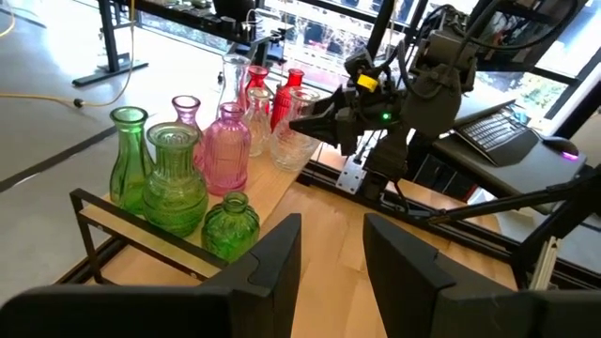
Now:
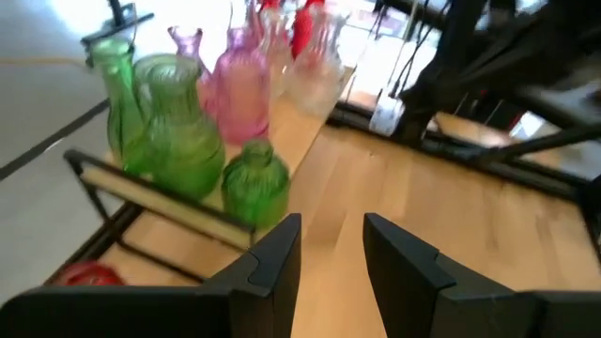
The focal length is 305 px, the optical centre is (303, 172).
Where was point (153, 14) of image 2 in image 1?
[148, 64]
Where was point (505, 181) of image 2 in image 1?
[451, 242]
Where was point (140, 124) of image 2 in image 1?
[140, 173]
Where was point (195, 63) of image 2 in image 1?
[195, 130]
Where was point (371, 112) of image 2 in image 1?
[338, 172]
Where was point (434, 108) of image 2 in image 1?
[392, 173]
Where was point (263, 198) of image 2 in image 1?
[236, 239]
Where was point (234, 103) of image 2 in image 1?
[219, 161]
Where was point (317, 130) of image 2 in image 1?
[287, 187]
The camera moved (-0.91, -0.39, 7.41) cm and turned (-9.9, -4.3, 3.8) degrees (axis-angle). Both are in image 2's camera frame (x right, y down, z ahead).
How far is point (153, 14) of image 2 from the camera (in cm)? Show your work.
Same point in image 1: (148, 64)
Lens distortion: small
With the camera's turn undone = (148, 64) rotated by (9.9, 4.3, -3.8) degrees = (157, 16)
Shift in x = 157 - 153 = 4 px, too small to triangulate
Depth by eye ≈ 291.6 cm
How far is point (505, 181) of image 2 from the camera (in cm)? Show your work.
Same point in image 1: (451, 242)
Lens distortion: small
With the camera's turn undone = (451, 242) rotated by (9.9, 4.3, -3.8) degrees = (479, 179)
Shift in x = 479 - 505 = -26 px
Pixels from centre = 479 - 303 = 176 px
Depth = (focal length × move right - pixels from centre × move ahead) / shift = (305 × (-0.91) - 176 × 7.41) / (-26) = (-277.55 - 1304.16) / (-26) = -1581.71 / (-26) = 60.8 cm
